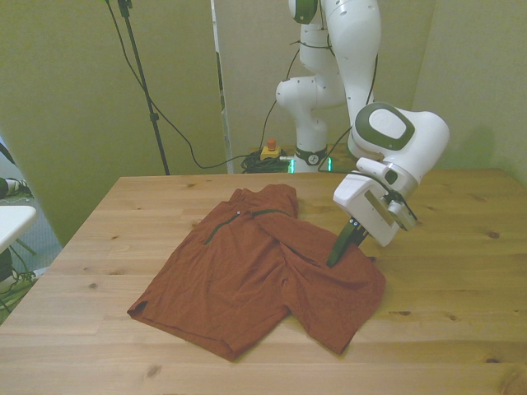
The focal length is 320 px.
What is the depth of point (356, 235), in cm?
61.4
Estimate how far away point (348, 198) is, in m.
0.55
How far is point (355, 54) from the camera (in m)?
0.67
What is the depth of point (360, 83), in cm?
72.5
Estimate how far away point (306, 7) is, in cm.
74.9
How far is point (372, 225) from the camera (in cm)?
61.6
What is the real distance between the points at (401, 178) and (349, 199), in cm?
11.1
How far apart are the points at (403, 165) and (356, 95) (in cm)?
23.2
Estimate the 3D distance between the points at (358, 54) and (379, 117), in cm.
17.1
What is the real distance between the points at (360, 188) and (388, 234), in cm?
16.6
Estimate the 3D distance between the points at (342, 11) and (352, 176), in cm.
34.3
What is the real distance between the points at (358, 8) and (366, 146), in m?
0.27
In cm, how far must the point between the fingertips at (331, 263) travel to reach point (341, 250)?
3.6
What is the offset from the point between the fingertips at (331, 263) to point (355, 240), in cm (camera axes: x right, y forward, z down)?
4.5, -0.6, -4.6
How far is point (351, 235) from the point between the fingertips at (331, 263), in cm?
6.9
